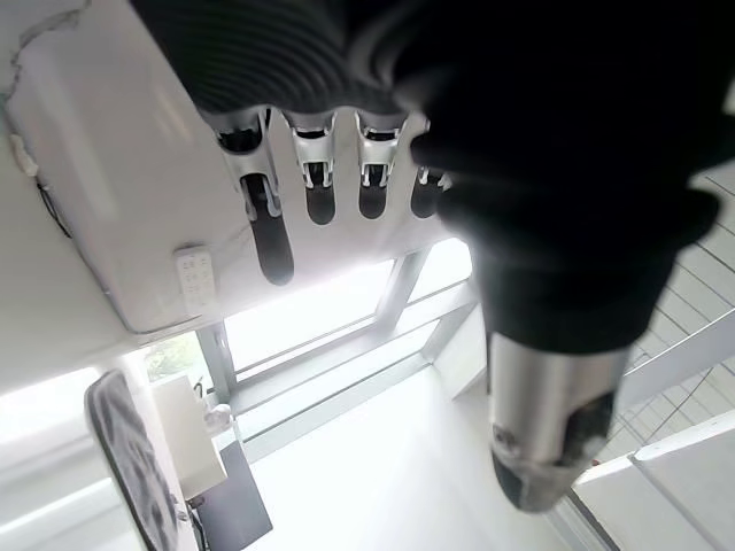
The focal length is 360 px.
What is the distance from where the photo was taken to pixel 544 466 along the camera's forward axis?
0.070 meters

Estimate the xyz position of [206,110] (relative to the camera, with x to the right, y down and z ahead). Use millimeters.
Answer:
(-39, -43, 84)

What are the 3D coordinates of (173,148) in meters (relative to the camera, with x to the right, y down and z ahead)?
(-0.335, -0.246, 0.608)

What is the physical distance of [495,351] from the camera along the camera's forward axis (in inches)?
2.54

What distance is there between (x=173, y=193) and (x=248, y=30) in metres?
0.712

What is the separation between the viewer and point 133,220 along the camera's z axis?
673mm

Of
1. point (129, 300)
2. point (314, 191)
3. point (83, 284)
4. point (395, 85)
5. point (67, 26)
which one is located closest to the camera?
point (395, 85)

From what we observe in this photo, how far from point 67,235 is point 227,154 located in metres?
0.543

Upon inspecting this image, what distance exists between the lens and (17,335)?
23.00 inches

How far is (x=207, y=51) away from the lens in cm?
6.7

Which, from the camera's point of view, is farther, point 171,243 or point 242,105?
point 171,243

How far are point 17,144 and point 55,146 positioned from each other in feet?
0.382

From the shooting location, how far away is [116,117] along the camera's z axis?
0.538 m

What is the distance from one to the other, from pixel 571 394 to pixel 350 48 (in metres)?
0.070

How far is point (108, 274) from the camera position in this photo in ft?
2.086

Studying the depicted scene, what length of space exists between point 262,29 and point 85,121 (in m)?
0.643

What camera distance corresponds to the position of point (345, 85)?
7.1cm

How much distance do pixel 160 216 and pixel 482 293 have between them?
77.3 cm

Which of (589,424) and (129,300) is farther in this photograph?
(129,300)

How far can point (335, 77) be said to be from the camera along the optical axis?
0.069 metres

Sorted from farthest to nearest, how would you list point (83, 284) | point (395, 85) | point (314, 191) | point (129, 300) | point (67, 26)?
point (129, 300) > point (83, 284) > point (67, 26) > point (314, 191) > point (395, 85)

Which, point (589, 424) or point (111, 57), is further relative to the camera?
point (111, 57)

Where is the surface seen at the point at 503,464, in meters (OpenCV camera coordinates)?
(0.028, 0.036, 0.075)
